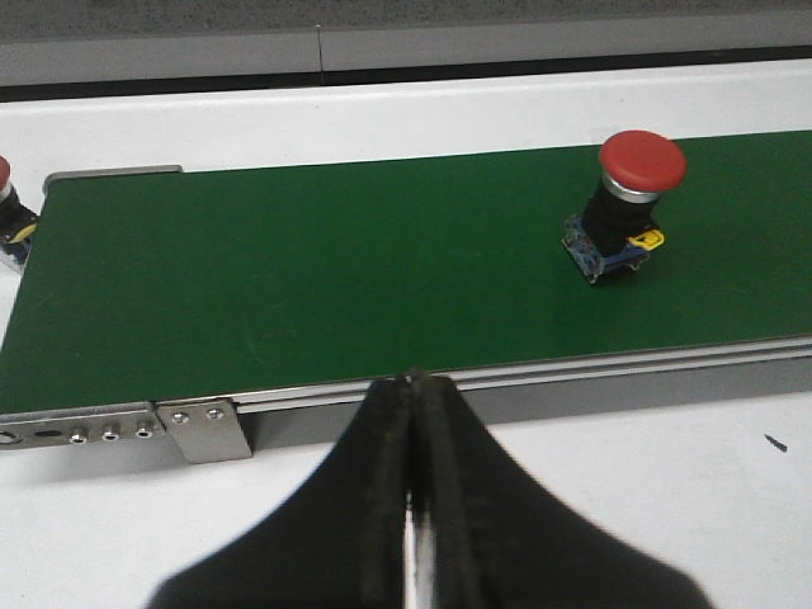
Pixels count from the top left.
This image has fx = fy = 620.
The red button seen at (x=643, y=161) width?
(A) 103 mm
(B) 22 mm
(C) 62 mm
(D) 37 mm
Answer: (D)
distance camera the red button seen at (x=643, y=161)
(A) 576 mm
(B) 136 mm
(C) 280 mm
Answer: (C)
